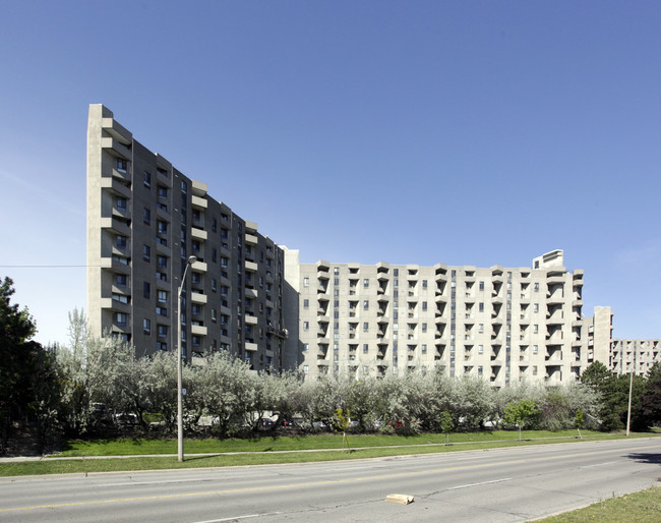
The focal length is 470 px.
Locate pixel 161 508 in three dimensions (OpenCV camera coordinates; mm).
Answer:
(-4568, 6653, 12633)

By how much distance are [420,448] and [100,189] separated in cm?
3865

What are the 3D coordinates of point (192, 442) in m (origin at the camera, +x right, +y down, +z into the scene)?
(-9.10, 11.93, 30.94)

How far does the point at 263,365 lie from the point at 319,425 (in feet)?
117

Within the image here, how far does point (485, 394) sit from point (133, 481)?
1701 inches

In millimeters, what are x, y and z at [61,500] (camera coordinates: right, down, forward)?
(-7893, 6998, 13742)

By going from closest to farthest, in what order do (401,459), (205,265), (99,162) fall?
(401,459), (99,162), (205,265)

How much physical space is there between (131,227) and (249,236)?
26.5 m

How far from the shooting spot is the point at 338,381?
43062 mm

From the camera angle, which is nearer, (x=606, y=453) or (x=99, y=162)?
(x=606, y=453)

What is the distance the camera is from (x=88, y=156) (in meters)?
47.6

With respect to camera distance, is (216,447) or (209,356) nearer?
(216,447)

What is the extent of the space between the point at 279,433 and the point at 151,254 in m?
25.3

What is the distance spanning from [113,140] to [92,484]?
1532 inches

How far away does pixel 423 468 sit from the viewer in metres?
23.6

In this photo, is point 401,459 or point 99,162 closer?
point 401,459

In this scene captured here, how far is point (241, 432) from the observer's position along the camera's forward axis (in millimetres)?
35344

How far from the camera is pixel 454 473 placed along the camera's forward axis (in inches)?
840

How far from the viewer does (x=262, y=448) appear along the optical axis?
32.0 m

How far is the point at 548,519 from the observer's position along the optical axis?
11172mm

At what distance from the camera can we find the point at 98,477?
62.8 feet

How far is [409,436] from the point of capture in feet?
145

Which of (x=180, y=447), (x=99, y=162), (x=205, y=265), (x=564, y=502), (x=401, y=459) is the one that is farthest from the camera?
(x=205, y=265)
